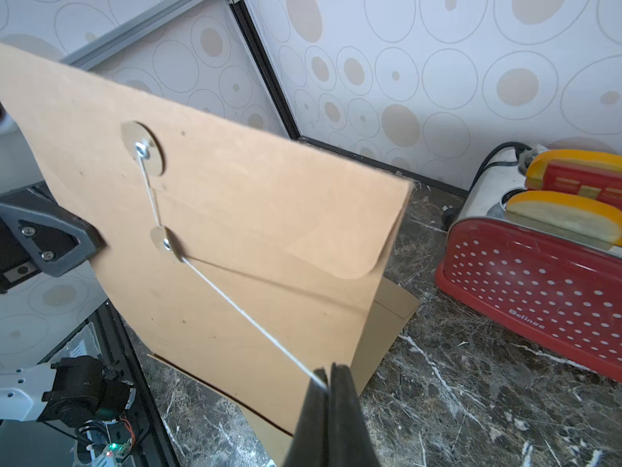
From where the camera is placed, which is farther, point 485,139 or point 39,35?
point 39,35

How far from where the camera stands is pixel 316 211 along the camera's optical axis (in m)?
0.09

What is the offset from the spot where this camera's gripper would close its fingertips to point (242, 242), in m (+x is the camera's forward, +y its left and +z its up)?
(0.027, 0.039, 0.046)

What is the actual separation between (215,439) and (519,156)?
0.64 metres

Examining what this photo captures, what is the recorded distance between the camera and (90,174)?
6.30 inches

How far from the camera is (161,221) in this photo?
0.497 ft

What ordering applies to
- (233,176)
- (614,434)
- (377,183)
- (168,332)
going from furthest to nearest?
(614,434) → (168,332) → (233,176) → (377,183)

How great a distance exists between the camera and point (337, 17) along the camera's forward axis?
0.53 meters

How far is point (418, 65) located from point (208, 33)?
21.27 inches

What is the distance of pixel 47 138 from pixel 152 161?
8.6 centimetres

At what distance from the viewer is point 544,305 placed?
30.3cm

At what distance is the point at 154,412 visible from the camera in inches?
21.14

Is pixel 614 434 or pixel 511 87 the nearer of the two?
pixel 614 434

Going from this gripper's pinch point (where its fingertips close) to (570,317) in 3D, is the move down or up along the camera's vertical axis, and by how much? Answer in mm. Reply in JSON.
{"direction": "down", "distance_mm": 44}

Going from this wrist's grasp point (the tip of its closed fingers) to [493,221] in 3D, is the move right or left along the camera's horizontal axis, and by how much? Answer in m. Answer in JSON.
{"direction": "right", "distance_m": 0.213}

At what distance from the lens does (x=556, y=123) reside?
37.7cm

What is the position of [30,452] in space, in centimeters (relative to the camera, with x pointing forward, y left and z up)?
(58.4, 57.3, -41.8)

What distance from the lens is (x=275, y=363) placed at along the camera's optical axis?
0.596ft

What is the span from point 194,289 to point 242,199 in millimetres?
99

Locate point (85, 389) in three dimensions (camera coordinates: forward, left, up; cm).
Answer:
(46.7, 37.5, -24.2)

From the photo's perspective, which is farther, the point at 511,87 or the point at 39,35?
the point at 39,35

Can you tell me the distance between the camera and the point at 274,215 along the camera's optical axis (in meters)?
0.10

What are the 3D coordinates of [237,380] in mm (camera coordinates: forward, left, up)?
(249, 67, -127)

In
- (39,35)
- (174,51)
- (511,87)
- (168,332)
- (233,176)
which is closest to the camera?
(233,176)

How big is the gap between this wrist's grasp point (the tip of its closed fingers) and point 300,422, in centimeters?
2.8

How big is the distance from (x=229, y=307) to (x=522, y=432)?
1.371 feet

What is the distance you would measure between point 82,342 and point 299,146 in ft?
2.95
